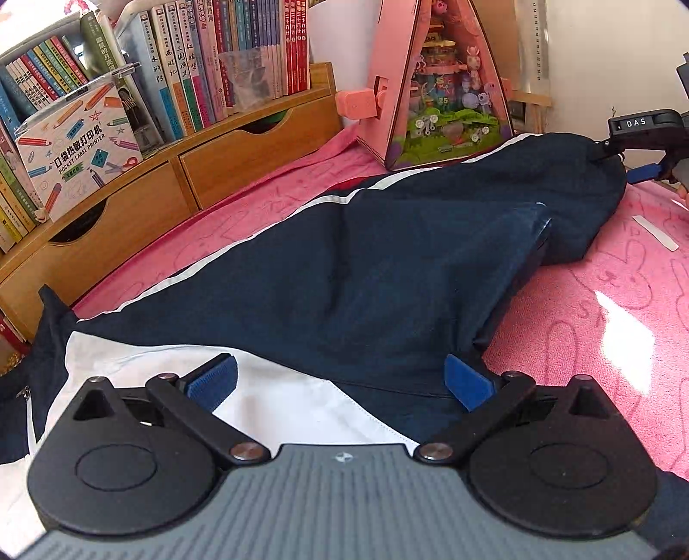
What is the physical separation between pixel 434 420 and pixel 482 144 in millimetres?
334

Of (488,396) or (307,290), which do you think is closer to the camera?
(488,396)

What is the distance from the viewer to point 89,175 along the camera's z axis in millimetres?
222

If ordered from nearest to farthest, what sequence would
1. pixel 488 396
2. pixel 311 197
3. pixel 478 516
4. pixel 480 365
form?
1. pixel 478 516
2. pixel 488 396
3. pixel 480 365
4. pixel 311 197

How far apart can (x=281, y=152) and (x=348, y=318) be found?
0.279 metres

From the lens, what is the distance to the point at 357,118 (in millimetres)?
326

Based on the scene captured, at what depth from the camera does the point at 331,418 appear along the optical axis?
128mm

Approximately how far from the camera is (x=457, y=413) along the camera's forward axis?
0.122 metres

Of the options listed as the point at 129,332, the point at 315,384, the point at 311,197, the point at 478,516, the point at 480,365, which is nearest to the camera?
the point at 478,516

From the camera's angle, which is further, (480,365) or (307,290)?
(307,290)

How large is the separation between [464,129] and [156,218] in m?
0.355

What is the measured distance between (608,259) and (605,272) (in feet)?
0.064

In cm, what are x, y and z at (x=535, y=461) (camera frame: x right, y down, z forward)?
(3.9, 3.7, 4.9)

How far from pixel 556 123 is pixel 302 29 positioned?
1.316 ft

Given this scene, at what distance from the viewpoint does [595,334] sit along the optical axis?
146mm

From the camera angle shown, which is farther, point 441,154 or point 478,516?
point 441,154

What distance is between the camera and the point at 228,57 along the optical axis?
307mm

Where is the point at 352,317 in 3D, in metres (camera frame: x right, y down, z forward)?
(0.005, 0.021, 0.174)

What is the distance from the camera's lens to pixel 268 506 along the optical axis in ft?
0.144

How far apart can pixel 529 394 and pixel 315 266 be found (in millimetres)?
154

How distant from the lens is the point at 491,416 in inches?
2.75

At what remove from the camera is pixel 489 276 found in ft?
0.519

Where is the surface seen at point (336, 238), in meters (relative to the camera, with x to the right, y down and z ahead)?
(-0.005, -0.029, 0.230)
